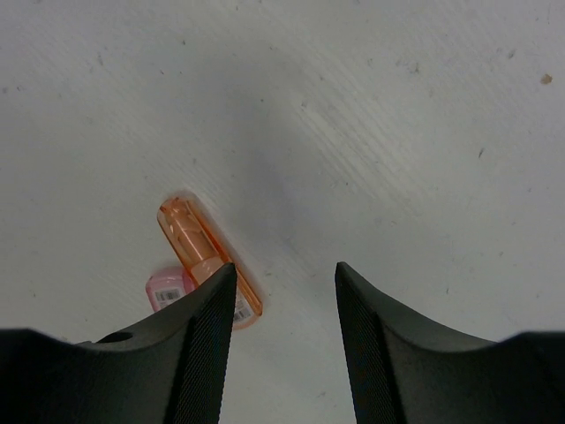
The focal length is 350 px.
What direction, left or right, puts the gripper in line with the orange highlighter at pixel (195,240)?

left

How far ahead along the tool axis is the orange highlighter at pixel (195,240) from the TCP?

2.6 cm

